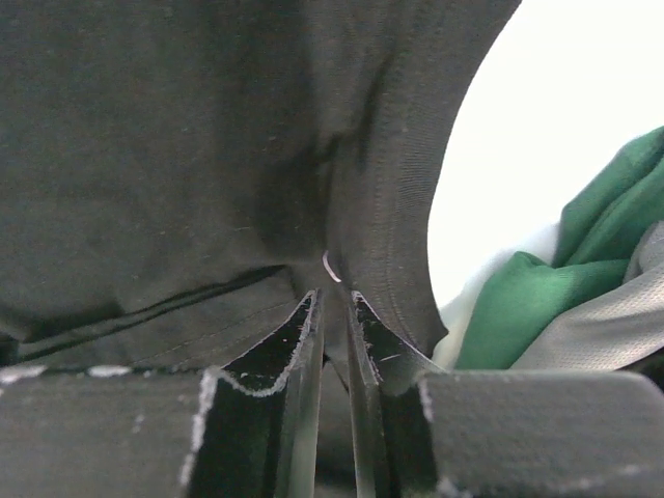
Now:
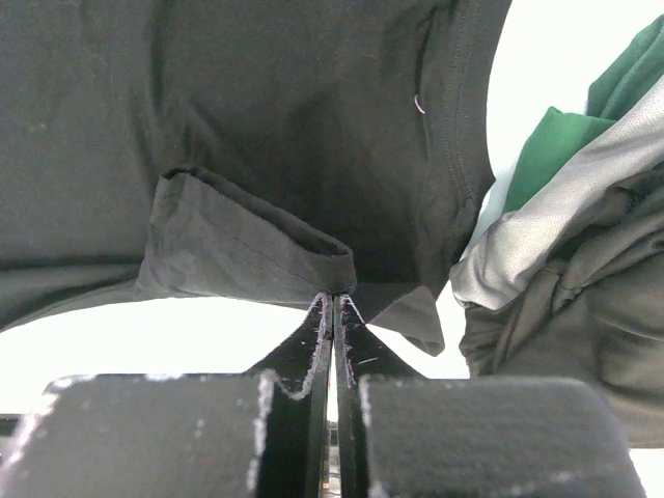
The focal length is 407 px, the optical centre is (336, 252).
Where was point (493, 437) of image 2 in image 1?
on the gripper
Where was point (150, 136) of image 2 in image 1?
out of view
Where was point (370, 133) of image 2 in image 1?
[267, 300]
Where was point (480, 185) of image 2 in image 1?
[428, 338]
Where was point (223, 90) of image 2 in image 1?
[19, 276]
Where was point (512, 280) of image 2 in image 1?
hidden
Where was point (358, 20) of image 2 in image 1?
[214, 165]
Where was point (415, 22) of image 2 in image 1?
[307, 159]
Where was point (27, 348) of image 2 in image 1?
out of view
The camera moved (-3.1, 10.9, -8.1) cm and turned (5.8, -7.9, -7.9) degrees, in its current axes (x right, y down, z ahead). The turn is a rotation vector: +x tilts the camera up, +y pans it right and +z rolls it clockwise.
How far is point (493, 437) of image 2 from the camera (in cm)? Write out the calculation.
Same point in image 1: it moves with the camera, so can't triangulate
Depth ~ 3.1 cm
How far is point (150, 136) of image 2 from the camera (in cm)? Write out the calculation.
Same point in image 1: out of view, so can't triangulate
Depth ~ 26.5 cm
